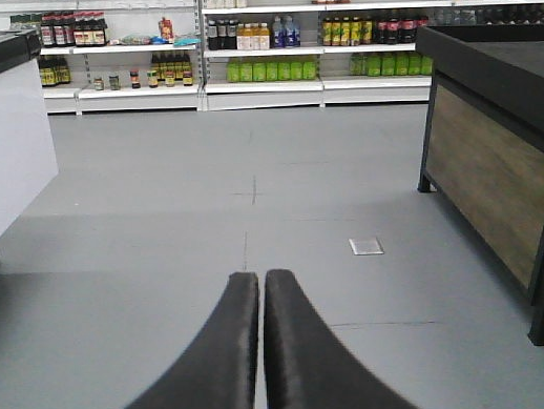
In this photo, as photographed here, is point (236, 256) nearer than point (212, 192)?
Yes

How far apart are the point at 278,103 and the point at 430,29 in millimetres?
1877

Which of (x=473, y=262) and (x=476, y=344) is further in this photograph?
(x=473, y=262)

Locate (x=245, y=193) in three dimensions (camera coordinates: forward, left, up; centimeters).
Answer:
(246.4, 12.9, 5.0)

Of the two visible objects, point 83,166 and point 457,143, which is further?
point 83,166

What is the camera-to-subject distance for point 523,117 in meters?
1.393

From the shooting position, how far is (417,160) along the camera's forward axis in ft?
9.205

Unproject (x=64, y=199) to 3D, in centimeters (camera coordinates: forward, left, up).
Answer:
(245.1, 98.7, 2.5)

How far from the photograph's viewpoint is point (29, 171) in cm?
164.2

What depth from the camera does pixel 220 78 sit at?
13.209ft

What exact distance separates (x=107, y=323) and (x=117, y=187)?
1.085 m

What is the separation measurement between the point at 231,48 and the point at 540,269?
2907mm

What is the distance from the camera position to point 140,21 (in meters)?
3.902

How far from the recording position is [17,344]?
1.527m

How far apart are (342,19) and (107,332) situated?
9.799 ft

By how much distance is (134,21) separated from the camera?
3900 mm

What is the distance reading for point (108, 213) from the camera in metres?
2.290

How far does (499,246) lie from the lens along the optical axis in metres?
1.698

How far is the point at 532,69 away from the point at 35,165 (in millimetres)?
1492

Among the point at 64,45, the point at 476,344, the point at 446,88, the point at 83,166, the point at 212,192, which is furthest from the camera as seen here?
the point at 64,45

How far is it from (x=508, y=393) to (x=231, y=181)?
161.5cm

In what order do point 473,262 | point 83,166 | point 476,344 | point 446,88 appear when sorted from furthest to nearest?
point 83,166 > point 446,88 > point 473,262 > point 476,344

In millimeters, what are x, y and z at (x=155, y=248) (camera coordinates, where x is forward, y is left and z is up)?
(2008, 450, -171)
